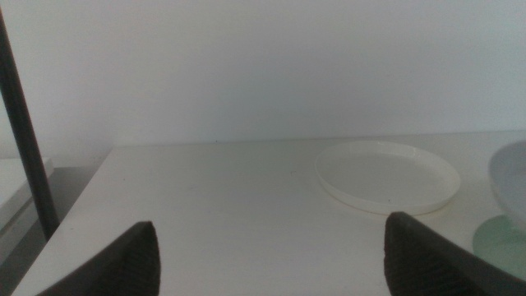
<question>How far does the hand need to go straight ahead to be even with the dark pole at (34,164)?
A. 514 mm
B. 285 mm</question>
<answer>B</answer>
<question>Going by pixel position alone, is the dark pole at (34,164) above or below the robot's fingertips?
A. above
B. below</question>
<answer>A</answer>
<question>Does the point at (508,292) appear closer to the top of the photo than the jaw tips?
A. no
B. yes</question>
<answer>A</answer>
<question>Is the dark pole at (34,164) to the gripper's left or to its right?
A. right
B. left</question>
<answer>B</answer>
